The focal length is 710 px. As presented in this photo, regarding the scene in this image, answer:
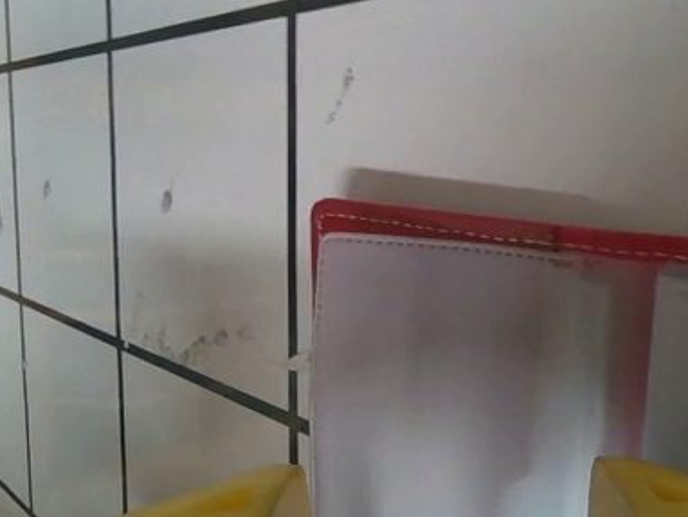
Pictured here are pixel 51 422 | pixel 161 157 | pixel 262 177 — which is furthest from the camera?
pixel 51 422

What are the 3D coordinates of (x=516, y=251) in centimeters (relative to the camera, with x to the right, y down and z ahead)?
(2.9, -0.1, 11.7)

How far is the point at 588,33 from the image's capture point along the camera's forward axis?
10.9 cm

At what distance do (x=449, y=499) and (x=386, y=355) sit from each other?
29 millimetres

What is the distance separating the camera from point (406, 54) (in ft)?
0.460

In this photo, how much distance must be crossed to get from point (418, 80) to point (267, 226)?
0.201 feet

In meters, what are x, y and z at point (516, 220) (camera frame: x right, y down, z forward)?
(0.030, -0.007, 0.122)

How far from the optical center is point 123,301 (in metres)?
0.251

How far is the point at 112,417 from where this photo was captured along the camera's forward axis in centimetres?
26.7

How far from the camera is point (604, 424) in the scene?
109 millimetres

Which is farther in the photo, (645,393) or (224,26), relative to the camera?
(224,26)

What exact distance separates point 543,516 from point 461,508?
0.016 metres

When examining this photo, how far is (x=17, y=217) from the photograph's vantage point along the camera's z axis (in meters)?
0.327

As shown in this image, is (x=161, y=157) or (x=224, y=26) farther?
(x=161, y=157)

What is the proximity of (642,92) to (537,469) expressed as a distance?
0.064 metres

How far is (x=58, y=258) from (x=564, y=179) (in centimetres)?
23.2

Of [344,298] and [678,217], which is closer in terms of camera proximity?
[678,217]

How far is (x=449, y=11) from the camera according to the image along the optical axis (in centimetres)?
13.0

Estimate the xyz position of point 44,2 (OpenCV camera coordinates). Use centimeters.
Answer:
(-11.3, -9.8, 28.2)

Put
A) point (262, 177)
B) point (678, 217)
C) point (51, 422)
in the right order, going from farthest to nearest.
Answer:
1. point (51, 422)
2. point (262, 177)
3. point (678, 217)

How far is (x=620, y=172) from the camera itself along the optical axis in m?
0.107

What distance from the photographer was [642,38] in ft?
0.335

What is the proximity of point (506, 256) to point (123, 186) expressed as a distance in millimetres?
161
